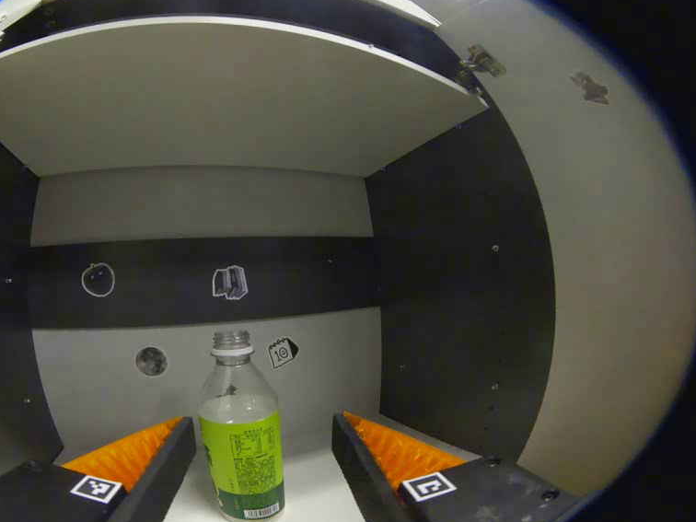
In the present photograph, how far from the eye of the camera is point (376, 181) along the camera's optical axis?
0.45m

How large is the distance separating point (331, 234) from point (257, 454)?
0.33m

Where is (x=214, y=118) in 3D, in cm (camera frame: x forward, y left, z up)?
(24.4, 12.1, 16.8)

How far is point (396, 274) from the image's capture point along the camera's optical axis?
0.42 meters

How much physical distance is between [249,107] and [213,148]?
0.09 metres

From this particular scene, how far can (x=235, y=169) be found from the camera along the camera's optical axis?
0.36 meters

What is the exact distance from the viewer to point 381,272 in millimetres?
449

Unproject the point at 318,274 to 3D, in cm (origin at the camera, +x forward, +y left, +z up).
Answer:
(39.7, 4.0, -2.1)

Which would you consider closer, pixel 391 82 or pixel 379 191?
pixel 391 82

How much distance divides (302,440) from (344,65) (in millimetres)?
502

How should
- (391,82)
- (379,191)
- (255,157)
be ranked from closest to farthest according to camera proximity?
(391,82) < (255,157) < (379,191)

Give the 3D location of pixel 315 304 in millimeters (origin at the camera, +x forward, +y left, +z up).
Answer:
(390, 43, -66)

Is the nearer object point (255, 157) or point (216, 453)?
point (216, 453)

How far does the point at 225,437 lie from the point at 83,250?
29.6 cm

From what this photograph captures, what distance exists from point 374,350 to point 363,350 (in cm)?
2.1

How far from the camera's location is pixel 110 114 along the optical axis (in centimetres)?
17.7

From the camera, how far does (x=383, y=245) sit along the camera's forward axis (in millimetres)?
443

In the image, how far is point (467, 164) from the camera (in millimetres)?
303

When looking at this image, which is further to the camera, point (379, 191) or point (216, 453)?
point (379, 191)

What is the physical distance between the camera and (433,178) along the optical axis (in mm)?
352

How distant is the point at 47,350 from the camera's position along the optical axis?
0.20m

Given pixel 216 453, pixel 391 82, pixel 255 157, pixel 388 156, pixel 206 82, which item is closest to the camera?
pixel 216 453

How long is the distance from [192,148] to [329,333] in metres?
0.33
